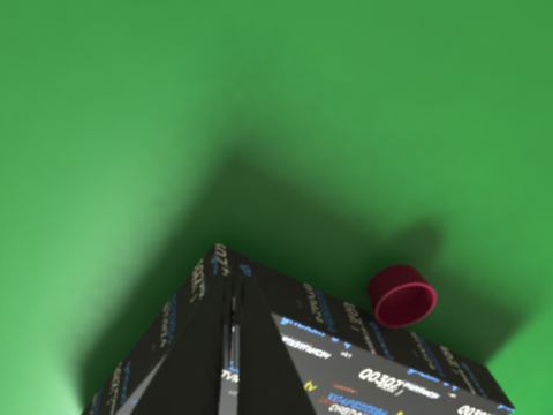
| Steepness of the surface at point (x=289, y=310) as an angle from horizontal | 89° |
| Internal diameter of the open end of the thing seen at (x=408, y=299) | 1 in |
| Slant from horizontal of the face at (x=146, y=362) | 89° |
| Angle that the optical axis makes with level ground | 55° |
